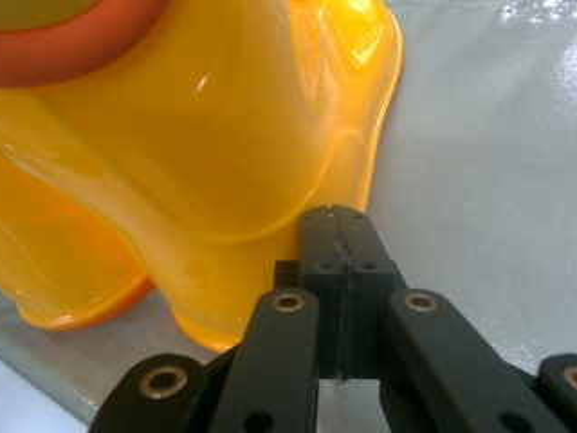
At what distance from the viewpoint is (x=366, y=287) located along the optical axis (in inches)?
3.30

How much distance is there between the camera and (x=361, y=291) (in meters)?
0.084

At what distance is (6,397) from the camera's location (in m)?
0.365

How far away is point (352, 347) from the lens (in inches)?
3.30

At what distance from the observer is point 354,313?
0.275 ft
